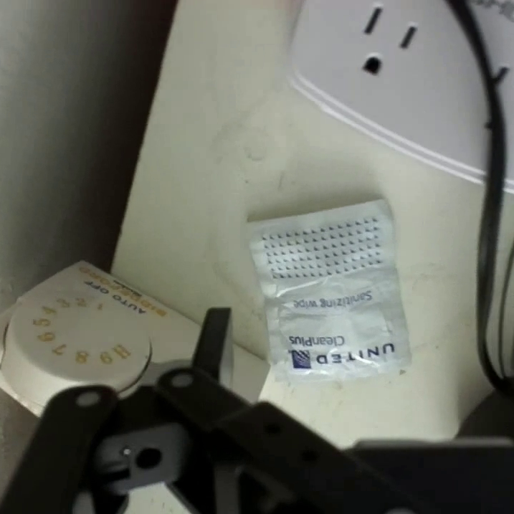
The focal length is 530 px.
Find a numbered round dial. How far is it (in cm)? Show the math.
Location: (75, 340)
Endpoints: (4, 357), (145, 331)
Apparent span = √((145 − 4)² + (357 − 331)²) = 143 px
Actual span ≈ 5.5 cm
Depth = focal length × actual span / apparent span = 530 × 5.5 / 143 = 20.4 cm
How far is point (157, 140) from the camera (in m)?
0.236
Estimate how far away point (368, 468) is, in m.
0.079
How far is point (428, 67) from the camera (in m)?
0.177
